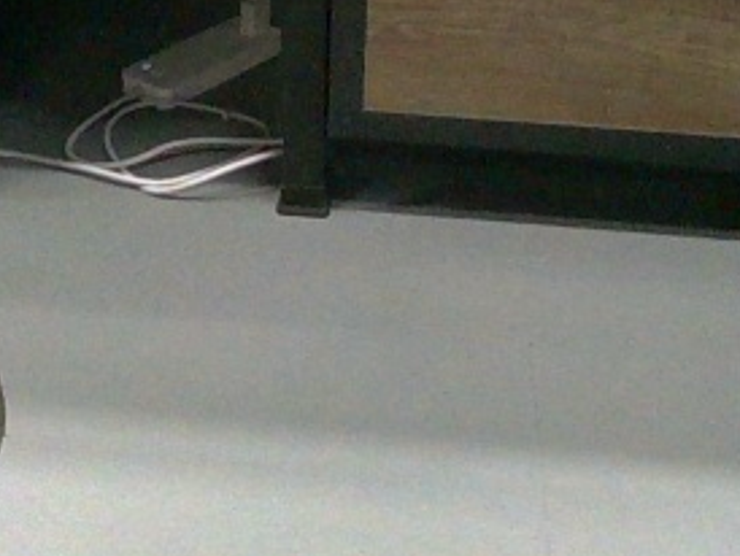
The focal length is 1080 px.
Operator: what depth is the spot at pixel (411, 85) at
Measure in centimeters. Digits only.
Robot: 96.4
Operator: Camera distance of the spot at pixel (376, 98)? Measure in centimeters. Digits only.
Robot: 97.3
Operator: Distance from camera to the spot at pixel (325, 195): does it exceed 200 centimeters? True or false?
Robot: False.
Operator: From this vantage point, how far off is the spot at pixel (571, 28)? Measure in centimeters. Digits only.
Robot: 92.3
Operator: How far does the camera sit from the spot at pixel (579, 28)? Measure in centimeters. Digits only.
Robot: 92.2
Operator: Tell me the distance from the camera to the spot at pixel (325, 55). Measure in centimeters. Digits only.
Robot: 96.3
